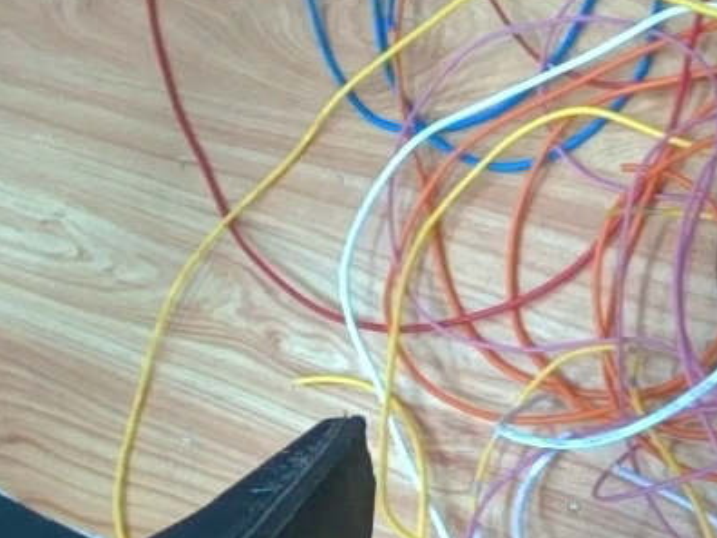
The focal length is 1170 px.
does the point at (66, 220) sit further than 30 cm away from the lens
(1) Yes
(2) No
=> 1
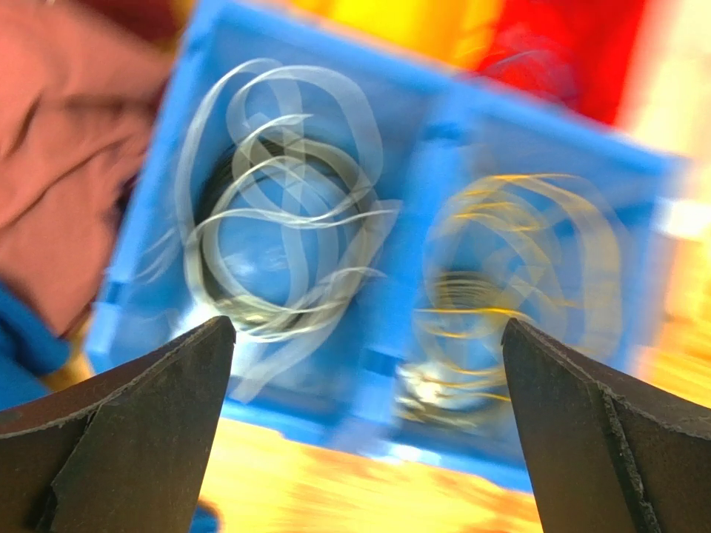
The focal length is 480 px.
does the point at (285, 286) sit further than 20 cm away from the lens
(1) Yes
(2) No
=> 1
